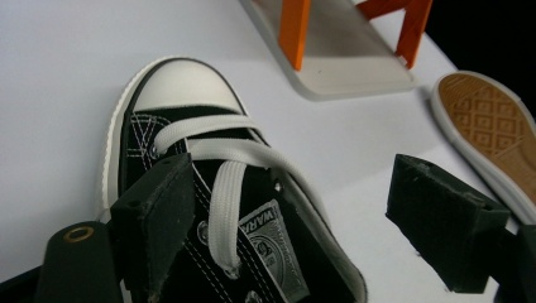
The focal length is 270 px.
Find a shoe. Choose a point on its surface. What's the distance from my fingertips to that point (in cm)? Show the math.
Where the fingertips would meet: at (293, 167), depth ≈ 11.2 cm
Shoe: at (484, 119), depth ≈ 34.9 cm
Ahead = object depth - fingertip depth = 34.9 - 11.2 = 23.7 cm
Right of the fingertips ≈ 27.0 cm
Down from the fingertips ≈ -4.8 cm
Distance = √(ahead² + right² + down²) = √(23.7² + 27.0² + (-4.8)²) = 36.2 cm
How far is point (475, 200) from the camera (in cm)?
6.8
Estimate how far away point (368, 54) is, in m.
0.378
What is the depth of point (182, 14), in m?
0.258
